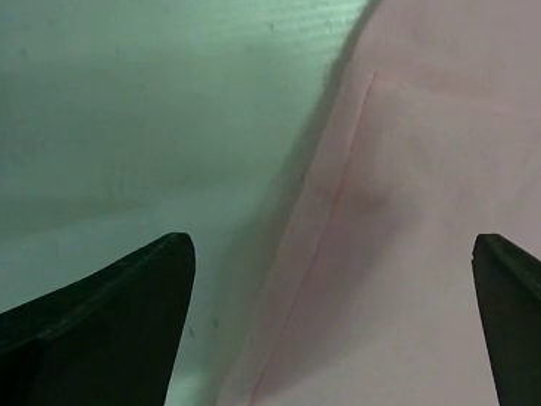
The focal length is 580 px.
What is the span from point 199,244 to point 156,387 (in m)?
0.048

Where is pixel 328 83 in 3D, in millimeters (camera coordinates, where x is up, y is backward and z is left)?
(33, -158, -16)

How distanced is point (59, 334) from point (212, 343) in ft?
0.306

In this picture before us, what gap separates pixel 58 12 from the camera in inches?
5.60

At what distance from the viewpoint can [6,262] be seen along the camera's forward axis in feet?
0.523

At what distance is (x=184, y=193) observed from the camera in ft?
0.530

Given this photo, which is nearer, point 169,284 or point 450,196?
point 169,284

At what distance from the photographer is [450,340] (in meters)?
0.194

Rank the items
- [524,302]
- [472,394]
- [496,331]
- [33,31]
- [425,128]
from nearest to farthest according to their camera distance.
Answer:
[524,302] < [496,331] < [33,31] < [425,128] < [472,394]

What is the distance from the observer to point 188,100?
15.4cm

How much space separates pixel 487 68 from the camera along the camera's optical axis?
161mm

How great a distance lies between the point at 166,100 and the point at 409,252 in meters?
0.085

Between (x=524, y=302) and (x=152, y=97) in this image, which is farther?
(x=152, y=97)

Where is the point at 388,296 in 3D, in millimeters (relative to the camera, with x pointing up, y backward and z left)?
(-30, -183, -37)

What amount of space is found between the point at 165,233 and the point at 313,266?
1.81 inches

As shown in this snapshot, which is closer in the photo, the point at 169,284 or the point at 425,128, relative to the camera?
the point at 169,284

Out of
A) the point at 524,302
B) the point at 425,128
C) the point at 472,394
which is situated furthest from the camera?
the point at 472,394

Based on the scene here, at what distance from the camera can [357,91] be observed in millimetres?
158

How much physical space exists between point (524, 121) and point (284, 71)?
75mm

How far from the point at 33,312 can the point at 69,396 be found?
1.7 centimetres

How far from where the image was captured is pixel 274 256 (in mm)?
174

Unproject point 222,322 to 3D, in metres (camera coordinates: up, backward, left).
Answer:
(-0.035, -0.178, 0.014)

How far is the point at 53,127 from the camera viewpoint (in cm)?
15.0
